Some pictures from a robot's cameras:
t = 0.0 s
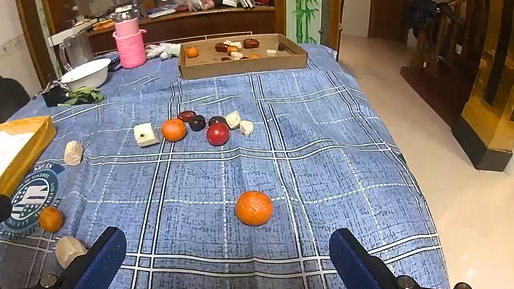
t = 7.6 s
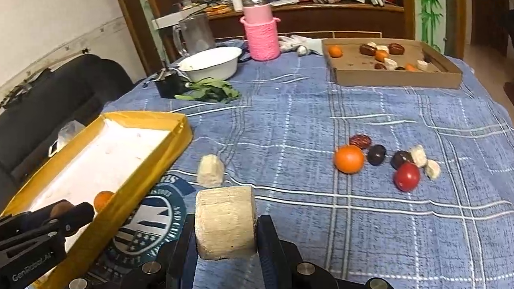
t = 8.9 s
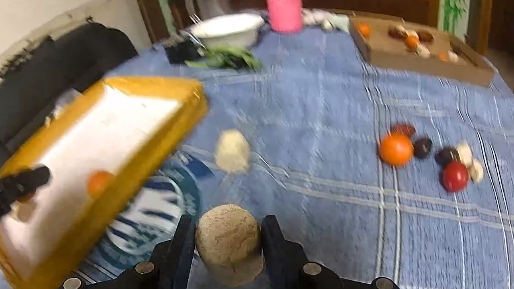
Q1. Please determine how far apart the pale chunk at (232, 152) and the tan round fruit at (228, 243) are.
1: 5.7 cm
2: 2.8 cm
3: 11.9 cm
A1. 3

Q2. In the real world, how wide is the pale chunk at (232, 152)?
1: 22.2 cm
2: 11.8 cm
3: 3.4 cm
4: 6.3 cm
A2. 3

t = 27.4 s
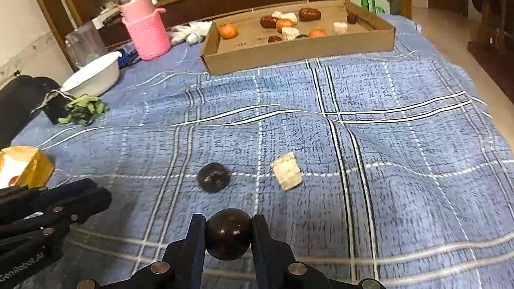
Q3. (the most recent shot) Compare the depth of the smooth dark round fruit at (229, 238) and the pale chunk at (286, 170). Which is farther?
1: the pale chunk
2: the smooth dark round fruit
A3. 1

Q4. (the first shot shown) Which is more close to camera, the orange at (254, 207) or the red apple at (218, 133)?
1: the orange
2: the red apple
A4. 1

